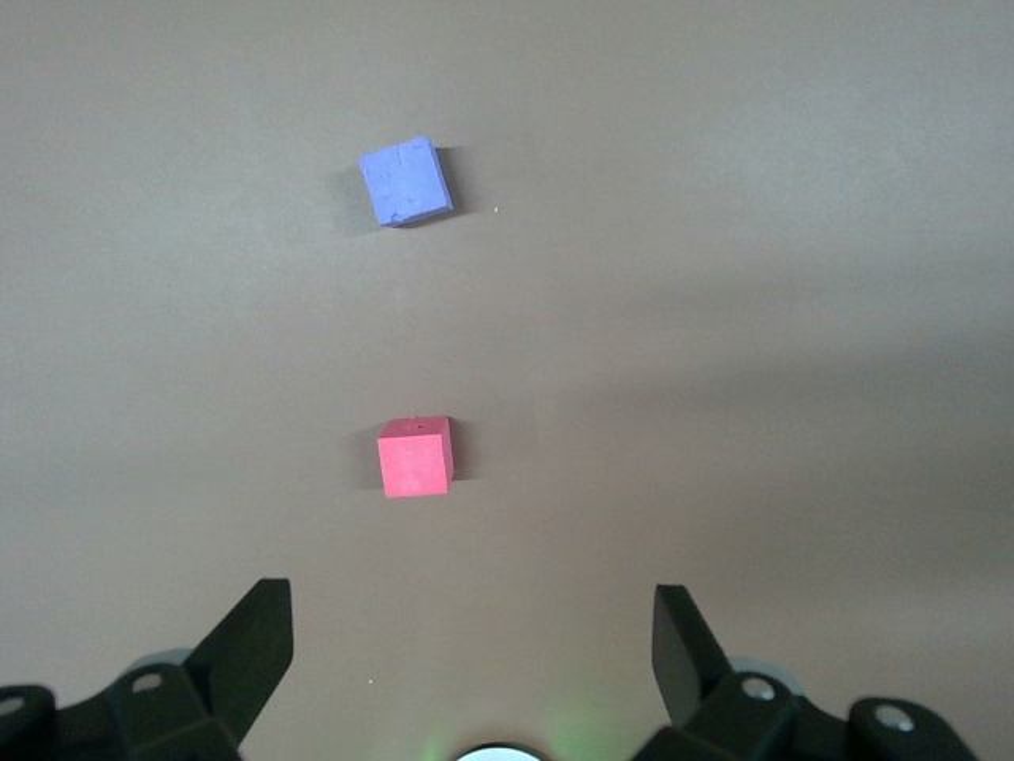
Input: Would the robot find the red-pink cube at (417, 463) too wide for its fingers, which open to 0.091 m? Answer yes or no.
Output: no
Input: To drag the red-pink cube at (417, 463) across to the small foam-like cube at (403, 175), does it go up or down in the image?
Output: up
Input: If the fingers spread to 0.04 m, is the small foam-like cube at (403, 175) narrow enough for them? Answer yes or no.
Output: no
